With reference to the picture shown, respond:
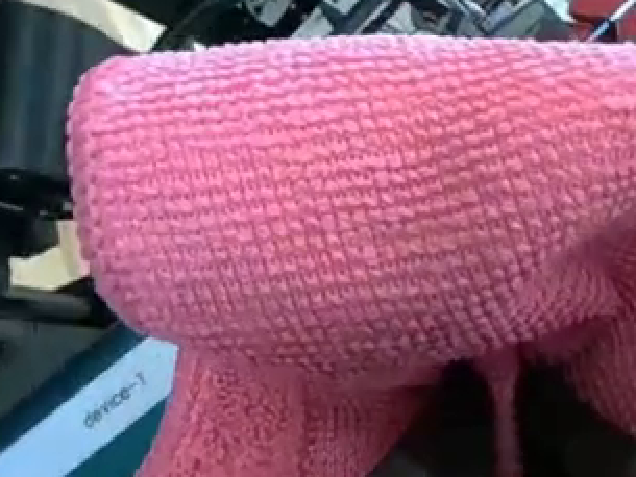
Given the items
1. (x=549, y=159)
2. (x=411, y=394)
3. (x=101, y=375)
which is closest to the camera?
(x=549, y=159)

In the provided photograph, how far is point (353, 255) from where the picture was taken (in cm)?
7.6

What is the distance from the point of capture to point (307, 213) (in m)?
0.08

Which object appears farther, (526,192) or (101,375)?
(101,375)

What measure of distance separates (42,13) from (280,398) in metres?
0.10

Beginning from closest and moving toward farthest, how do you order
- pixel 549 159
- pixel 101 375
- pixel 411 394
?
1. pixel 549 159
2. pixel 411 394
3. pixel 101 375

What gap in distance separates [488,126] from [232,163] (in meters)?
0.03

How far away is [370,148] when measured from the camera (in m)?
0.08

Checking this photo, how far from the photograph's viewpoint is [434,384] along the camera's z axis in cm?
9.0

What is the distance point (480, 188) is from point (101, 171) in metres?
0.04

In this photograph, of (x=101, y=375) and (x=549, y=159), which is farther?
(x=101, y=375)

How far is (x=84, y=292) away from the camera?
0.20 m

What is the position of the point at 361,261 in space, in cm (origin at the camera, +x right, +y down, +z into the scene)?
(0.5, 0.3, 7.5)

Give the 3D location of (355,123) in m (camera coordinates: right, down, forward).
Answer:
(0.005, -0.013, 0.078)

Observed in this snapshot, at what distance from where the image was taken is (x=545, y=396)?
84 millimetres

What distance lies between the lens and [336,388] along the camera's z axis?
8.9cm

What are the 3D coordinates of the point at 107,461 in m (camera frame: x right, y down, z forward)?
(-0.037, 0.040, 0.126)

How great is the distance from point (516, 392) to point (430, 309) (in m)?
0.02

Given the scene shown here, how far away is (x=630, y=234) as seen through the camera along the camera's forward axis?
0.08 metres

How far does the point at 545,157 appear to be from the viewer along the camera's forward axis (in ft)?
0.23

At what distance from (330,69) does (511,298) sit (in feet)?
0.11

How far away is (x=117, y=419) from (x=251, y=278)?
0.06 m

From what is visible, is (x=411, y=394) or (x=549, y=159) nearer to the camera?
(x=549, y=159)
